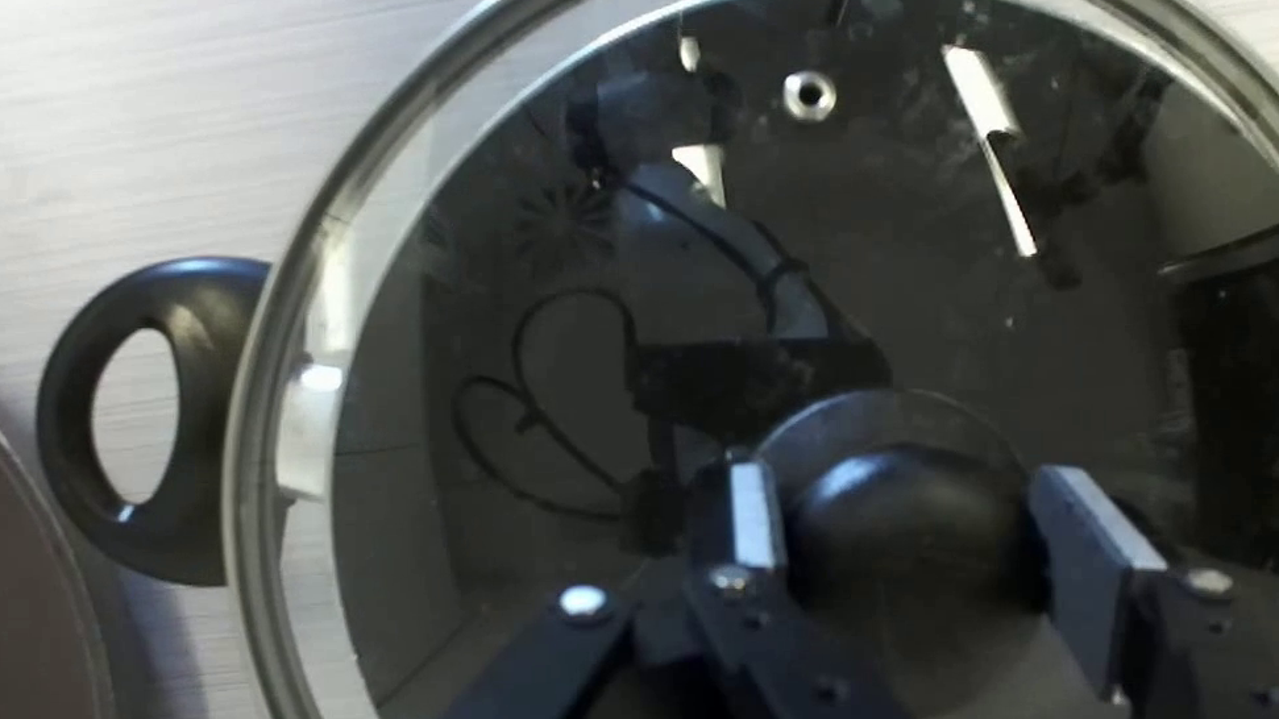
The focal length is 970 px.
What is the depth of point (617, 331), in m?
0.203
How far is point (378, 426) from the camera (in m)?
0.204
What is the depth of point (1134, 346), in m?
0.208
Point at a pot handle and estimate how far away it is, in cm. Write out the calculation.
Position in the image: (203, 381)
Edges: (120, 565), (163, 263)
Apparent span = sqrt((163 - 120)**2 + (565 - 263)**2) = 305 px
Actual span ~ 7.5 cm
Depth = focal length * actual span / apparent span = 970 * 7.5 / 305 = 23.9 cm
